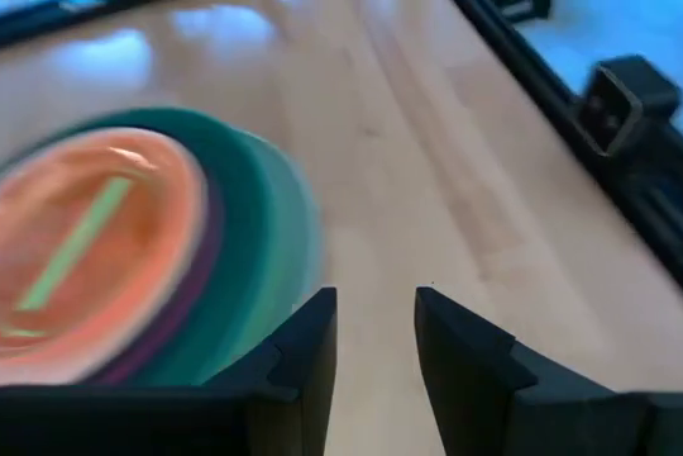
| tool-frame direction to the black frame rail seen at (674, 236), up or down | down |
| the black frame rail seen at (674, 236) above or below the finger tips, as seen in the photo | above |
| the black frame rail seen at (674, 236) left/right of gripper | right |
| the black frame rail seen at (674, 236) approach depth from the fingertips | 12.0 cm |
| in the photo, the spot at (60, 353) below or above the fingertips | below |
